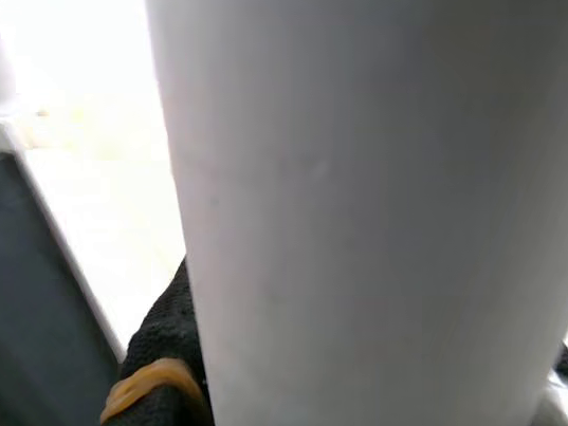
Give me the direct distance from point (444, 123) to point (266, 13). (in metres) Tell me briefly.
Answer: approx 0.020 m
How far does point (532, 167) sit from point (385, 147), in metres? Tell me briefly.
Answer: Around 0.015 m.
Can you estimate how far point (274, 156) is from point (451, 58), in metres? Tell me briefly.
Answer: approx 0.019 m
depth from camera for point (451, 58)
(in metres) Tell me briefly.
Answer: It's about 0.038 m away.
